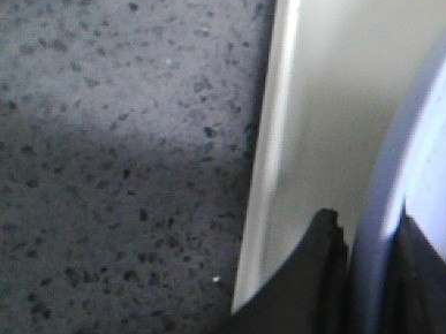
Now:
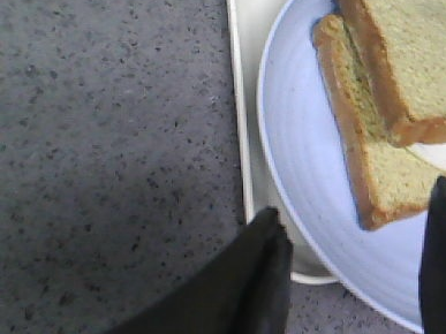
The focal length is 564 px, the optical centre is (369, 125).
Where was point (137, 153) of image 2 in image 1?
[40, 214]
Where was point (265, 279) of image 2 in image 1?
on the gripper
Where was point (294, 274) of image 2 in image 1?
out of view
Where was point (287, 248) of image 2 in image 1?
on the gripper
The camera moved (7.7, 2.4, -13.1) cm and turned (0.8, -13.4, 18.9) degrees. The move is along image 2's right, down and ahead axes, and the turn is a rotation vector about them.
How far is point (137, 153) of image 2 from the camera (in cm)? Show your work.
In image 1: (40, 214)
Lens distortion: small
With the camera's turn undone = (40, 214) rotated by (-0.8, 13.4, -18.9) degrees = (237, 286)
Shift in y = 286 - 153 = 133 px
Pixels from centre = 286 - 125 = 161 px
Depth = (focal length * move down - pixels from centre * move ahead) / shift = (564 * 2.4 - 161 * (-13.1)) / 133 = (1353.6 - (-2109.1)) / 133 = 3462.7 / 133 = 26.0 cm
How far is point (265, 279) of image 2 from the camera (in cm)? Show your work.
In image 1: it moves with the camera, so can't triangulate
Depth ≈ 10.0 cm
